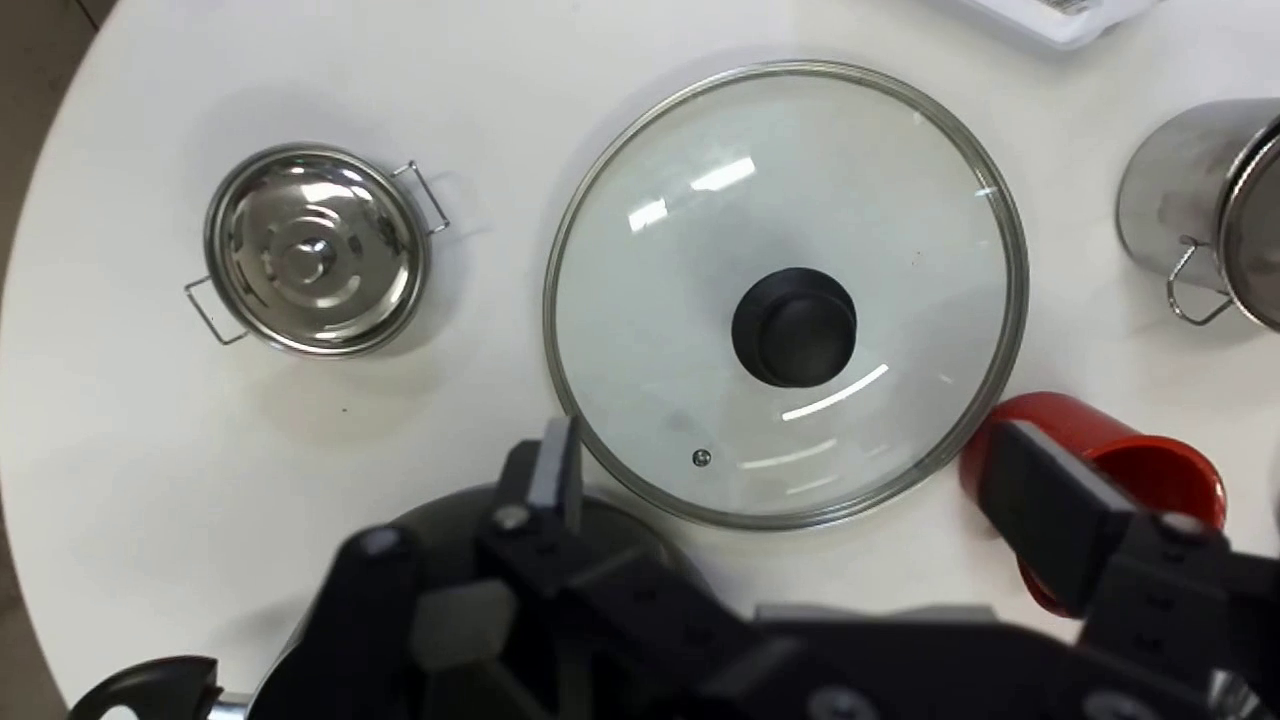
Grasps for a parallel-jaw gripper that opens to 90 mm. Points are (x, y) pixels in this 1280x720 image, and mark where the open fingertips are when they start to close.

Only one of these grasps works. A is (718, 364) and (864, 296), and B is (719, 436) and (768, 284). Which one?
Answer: A

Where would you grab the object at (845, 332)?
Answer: [[726, 377], [849, 264]]

